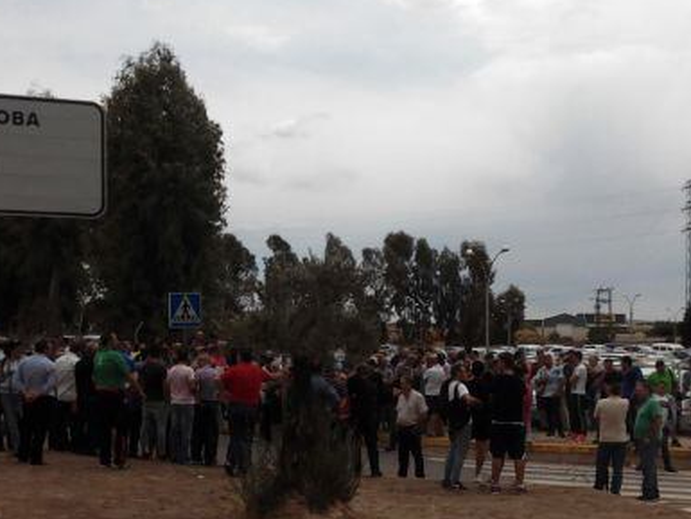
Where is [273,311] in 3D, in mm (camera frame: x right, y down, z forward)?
(-677, 491, 11197)

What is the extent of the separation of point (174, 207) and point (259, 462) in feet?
102

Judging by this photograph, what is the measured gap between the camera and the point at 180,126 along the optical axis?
41918 mm

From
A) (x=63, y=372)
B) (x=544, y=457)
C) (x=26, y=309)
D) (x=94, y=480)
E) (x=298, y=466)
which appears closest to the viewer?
(x=298, y=466)

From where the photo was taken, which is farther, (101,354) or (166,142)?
(166,142)

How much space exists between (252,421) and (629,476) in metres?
7.11

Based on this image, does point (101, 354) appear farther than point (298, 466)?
Yes

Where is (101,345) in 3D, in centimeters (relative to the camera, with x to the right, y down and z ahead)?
(-342, 121, 1656)

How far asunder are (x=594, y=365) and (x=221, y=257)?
16.9 m

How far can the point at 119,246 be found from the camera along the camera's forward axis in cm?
4149

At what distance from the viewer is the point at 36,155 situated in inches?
456

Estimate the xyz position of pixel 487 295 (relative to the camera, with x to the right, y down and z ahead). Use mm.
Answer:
(8645, 2207, 72929)

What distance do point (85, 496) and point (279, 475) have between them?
127 inches

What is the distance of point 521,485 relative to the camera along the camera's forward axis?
14575 mm

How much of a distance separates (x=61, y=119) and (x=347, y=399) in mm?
6430

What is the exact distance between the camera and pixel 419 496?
13868 millimetres

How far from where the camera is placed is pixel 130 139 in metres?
41.5

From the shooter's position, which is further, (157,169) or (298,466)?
(157,169)

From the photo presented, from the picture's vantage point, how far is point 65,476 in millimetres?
14706

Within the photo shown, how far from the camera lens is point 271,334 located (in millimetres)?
11162

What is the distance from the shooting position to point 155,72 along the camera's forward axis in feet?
141

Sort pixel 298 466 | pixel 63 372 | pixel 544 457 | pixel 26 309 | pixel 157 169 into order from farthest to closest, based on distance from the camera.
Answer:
pixel 26 309 → pixel 157 169 → pixel 544 457 → pixel 63 372 → pixel 298 466

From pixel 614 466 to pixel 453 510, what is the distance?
3.84 metres
